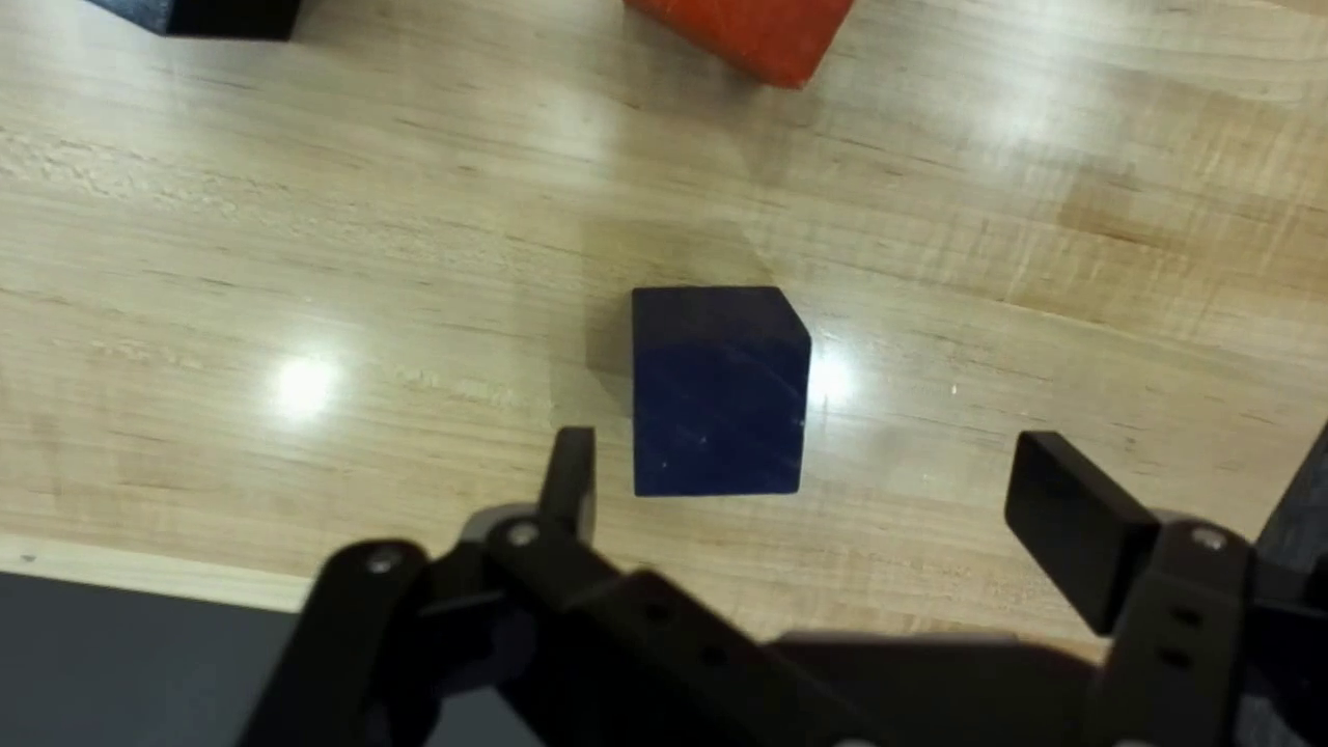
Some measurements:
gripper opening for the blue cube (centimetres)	5.0
